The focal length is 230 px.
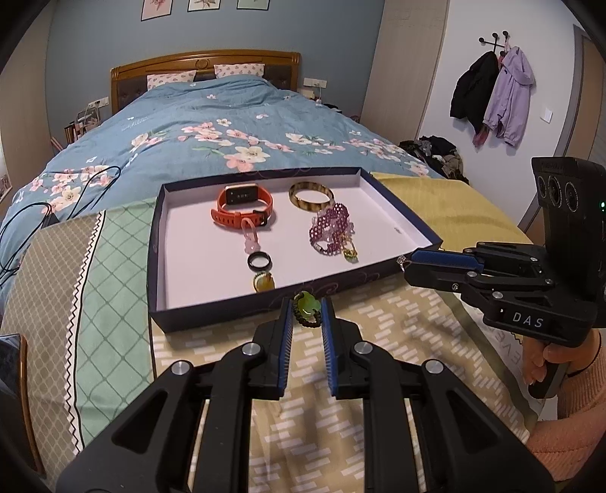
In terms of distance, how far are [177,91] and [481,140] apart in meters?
2.260

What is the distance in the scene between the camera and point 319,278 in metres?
0.176

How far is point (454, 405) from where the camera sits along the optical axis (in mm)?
50

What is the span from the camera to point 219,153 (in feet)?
1.663

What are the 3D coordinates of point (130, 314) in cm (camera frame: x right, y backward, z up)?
(-14.9, -15.0, -6.0)

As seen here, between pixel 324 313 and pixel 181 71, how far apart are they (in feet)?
7.327

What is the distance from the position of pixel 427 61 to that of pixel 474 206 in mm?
1910

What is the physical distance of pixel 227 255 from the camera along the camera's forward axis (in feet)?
0.720

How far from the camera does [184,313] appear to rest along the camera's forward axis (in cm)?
14.1

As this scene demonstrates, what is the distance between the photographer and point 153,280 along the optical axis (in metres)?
0.154

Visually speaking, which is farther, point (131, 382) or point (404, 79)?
point (404, 79)

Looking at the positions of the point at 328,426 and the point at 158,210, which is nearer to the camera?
the point at 328,426

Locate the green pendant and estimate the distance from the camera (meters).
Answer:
[308, 309], 0.124 meters

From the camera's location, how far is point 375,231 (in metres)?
0.285

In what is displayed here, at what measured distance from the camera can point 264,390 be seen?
0.219 ft

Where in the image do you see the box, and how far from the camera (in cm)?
(401,216), 29.9 cm

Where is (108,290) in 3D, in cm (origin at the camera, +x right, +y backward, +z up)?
(-18.7, -15.9, -4.4)

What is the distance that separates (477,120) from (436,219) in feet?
4.676

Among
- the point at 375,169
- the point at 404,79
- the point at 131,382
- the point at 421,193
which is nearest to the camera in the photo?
the point at 131,382
